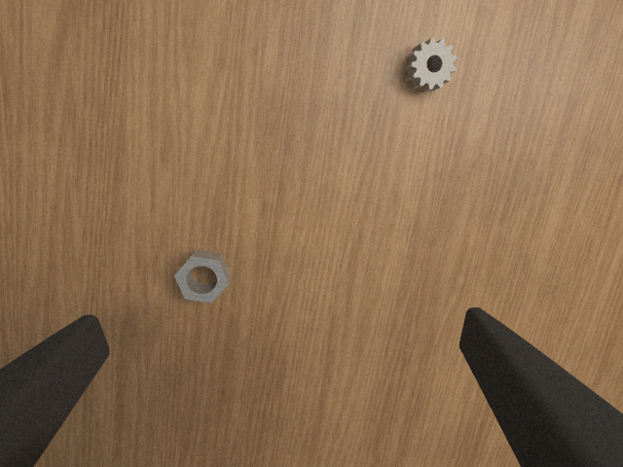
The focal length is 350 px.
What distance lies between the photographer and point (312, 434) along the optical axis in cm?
24.4

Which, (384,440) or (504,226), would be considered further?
(384,440)

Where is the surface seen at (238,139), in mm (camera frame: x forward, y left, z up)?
(192, 40, 52)

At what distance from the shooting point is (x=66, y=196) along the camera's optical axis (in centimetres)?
18.8

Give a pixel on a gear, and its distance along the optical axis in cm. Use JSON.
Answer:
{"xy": [437, 61], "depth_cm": 18.8}

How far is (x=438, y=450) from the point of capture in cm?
26.1

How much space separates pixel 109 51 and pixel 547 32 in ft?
0.776

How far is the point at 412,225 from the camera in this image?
0.216 meters

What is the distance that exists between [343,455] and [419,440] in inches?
2.24

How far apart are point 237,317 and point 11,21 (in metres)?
0.188

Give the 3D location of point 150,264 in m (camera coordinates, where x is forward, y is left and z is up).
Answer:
(0.202, 0.093, -0.018)

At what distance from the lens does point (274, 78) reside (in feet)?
0.612

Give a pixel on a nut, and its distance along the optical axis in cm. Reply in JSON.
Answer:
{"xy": [198, 288], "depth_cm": 20.2}

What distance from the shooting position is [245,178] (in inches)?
7.77

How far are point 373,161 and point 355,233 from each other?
0.043m

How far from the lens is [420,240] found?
0.719ft

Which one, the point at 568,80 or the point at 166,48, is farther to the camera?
the point at 568,80

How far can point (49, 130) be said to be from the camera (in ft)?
0.590

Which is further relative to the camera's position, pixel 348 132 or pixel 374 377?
pixel 374 377
